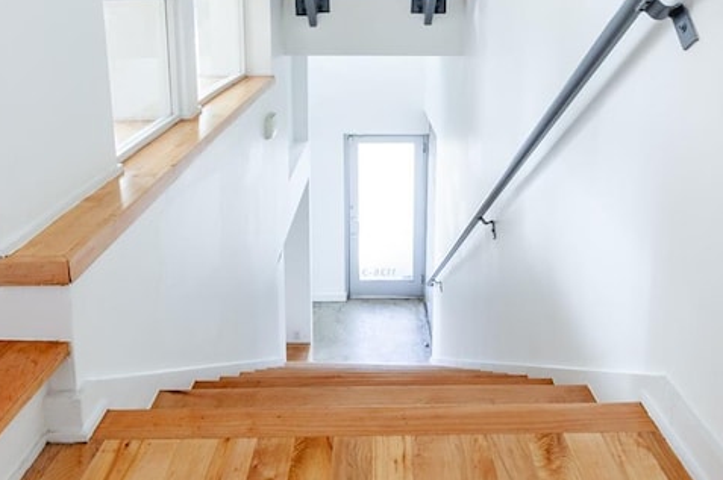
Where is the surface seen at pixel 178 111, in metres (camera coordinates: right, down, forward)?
(-0.71, -0.50, 2.97)

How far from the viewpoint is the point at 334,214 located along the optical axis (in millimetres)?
8561

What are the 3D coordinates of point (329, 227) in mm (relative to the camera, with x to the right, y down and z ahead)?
(-355, -139, 8625)

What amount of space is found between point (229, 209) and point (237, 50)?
1286mm

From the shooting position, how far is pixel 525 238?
2833mm

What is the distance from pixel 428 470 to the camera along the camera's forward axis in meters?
1.42

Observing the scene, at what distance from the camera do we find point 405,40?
471 centimetres

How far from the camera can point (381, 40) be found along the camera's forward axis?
4.71 metres

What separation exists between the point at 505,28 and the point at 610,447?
2.12 m

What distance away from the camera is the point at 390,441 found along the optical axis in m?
1.51

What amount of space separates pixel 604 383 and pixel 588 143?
0.62 m

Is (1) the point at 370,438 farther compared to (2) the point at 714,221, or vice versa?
(1) the point at 370,438

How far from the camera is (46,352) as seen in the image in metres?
1.51

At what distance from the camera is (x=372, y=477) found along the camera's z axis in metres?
1.40

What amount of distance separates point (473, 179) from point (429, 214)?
412 cm

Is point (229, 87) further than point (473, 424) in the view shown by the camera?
Yes

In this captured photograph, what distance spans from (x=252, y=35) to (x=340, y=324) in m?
4.63

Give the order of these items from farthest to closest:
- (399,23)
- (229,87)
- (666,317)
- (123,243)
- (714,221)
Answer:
(399,23)
(229,87)
(123,243)
(666,317)
(714,221)

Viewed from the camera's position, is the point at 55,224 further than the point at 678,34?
Yes

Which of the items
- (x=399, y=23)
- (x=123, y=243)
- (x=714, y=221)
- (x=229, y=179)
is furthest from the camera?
(x=399, y=23)

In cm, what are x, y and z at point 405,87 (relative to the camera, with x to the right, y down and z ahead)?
(46, -160, 787)

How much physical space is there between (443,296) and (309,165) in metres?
2.37

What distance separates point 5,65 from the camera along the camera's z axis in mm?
1472
